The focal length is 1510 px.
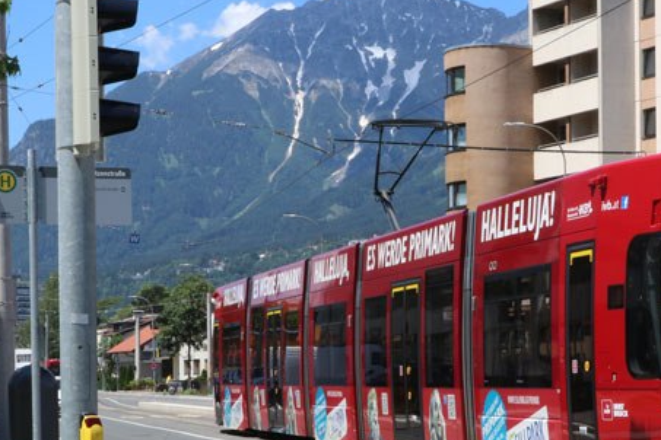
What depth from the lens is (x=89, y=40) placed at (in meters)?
9.46

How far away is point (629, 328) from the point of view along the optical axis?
15.2 m

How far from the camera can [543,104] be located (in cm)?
6649

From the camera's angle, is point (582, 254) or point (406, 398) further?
point (406, 398)

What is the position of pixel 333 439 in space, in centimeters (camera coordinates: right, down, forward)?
(5, 389, 2676)

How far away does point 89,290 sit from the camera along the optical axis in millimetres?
9801

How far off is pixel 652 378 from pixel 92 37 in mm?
7703

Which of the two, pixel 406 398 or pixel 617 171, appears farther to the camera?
pixel 406 398

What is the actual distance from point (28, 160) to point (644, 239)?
6.36m

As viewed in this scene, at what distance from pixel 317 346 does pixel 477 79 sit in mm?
40912

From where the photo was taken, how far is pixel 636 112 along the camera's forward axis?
62895 mm

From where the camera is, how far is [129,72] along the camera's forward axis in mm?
9850

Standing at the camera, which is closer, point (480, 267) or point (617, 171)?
point (617, 171)

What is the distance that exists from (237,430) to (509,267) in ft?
64.5

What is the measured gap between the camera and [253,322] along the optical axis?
32826mm

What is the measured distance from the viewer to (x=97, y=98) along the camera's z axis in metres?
9.50

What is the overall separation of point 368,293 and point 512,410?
21.6 ft

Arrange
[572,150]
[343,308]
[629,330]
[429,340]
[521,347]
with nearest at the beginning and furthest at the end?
[629,330] → [521,347] → [429,340] → [343,308] → [572,150]

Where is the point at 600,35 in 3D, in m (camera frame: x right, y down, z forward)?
(11.20, -7.67, 62.69)

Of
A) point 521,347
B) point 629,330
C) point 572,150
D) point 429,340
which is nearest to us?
point 629,330

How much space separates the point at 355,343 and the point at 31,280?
11988mm

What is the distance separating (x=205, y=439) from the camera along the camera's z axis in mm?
34825

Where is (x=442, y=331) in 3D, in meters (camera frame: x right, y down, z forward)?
(1.55, 1.54, 20.79)
